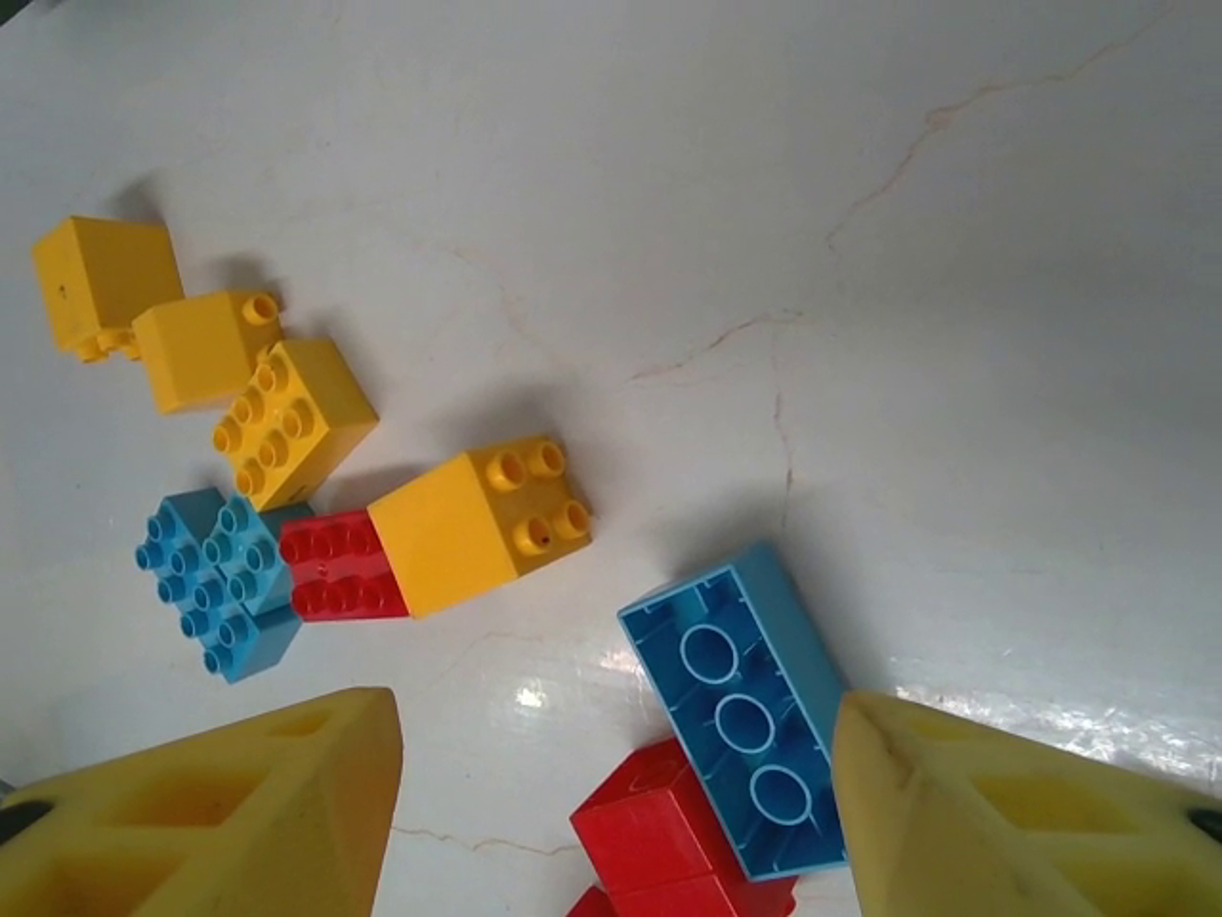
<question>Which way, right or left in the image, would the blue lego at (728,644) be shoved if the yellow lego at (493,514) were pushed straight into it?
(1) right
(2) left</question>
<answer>1</answer>
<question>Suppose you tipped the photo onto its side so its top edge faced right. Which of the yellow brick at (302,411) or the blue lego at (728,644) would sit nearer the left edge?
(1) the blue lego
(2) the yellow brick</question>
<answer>1</answer>
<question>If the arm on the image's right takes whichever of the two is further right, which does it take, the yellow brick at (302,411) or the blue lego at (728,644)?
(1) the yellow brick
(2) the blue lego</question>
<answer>2</answer>
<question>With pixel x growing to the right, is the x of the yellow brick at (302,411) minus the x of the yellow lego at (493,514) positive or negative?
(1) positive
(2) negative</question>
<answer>2</answer>
